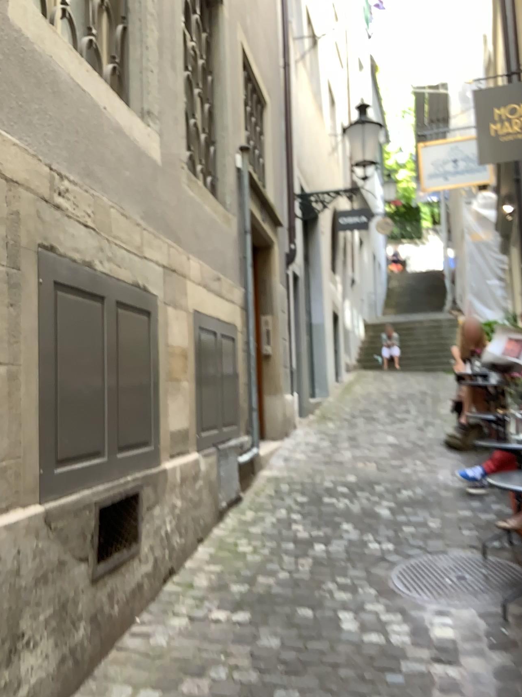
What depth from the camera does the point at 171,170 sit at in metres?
3.81

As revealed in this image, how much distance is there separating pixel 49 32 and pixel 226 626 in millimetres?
2484

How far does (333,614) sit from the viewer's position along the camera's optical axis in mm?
2942

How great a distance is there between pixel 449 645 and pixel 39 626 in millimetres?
1575

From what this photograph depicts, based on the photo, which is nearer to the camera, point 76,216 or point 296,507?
point 76,216

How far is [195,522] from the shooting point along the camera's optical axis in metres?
3.83

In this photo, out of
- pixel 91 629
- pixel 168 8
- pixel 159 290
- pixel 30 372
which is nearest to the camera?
pixel 30 372

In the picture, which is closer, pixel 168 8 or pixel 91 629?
pixel 91 629

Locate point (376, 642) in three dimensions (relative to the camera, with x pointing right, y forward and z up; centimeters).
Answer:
(46, 268, -118)

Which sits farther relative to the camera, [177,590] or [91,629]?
[177,590]

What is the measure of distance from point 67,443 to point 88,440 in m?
0.17

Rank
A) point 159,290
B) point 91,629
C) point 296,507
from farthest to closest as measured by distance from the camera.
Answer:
point 296,507
point 159,290
point 91,629

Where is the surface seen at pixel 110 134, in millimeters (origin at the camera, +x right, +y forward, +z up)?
(-679, 2946, 964)

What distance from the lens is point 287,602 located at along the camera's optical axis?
10.1 feet

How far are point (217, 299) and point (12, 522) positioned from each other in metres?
2.82

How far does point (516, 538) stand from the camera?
3.75 meters

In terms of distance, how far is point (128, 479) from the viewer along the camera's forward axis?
2.89 metres

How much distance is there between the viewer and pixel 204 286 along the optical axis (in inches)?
171

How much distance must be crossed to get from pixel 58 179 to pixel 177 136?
166 cm

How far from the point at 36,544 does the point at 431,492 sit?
3488mm

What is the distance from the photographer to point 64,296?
2.44m

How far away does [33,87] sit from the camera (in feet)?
7.54

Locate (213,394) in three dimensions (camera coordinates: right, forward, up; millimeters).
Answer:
(-316, 4444, -307)
